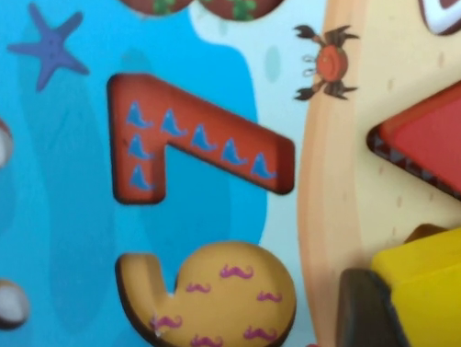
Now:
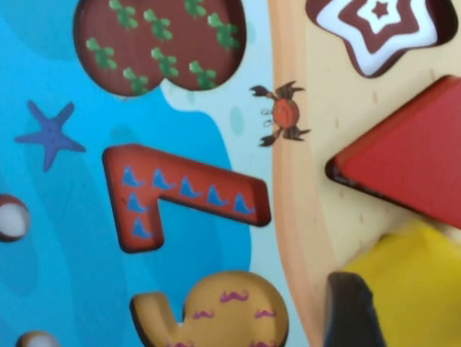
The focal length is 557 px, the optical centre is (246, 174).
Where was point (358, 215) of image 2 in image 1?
[397, 198]
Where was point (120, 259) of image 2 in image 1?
[112, 209]
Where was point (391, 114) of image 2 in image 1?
[457, 83]
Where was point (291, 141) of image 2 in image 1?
[332, 98]
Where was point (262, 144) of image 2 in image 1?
[297, 96]
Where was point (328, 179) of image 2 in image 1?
[368, 150]
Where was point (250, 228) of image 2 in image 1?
[267, 195]
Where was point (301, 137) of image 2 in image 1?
[345, 95]
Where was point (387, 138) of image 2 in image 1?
[451, 108]
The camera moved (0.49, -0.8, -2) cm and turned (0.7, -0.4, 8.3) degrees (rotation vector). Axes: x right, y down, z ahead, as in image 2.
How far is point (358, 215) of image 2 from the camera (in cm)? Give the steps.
Match in image 1: (397, 198)
Lens distortion: small
With the camera's turn undone = (397, 198) rotated by (-0.7, 0.4, -8.3) degrees = (404, 182)
Shift in x = 404 - 358 = 46 px
Pixels from centre = 404 - 246 = 158 px
Depth = (focal length * move right - pixels from centre * move ahead) / shift = (557 * 0.49 - 158 * (-2)) / 46 = (272.93 - (-316)) / 46 = 588.93 / 46 = 12.8 cm
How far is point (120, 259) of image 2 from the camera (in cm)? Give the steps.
Match in image 1: (112, 209)
Lens distortion: small
With the camera's turn undone = (112, 209) rotated by (-0.7, 0.4, -8.3) degrees = (123, 234)
Shift in y = 234 - 259 = -25 px
Pixels from centre = 234 - 174 = 60 px
Depth = (focal length * move down - pixels from centre * move ahead) / shift = (557 * (-0.8) - 60 * (-2)) / (-25) = (-445.6 - (-120)) / (-25) = -325.6 / (-25) = 13.0 cm
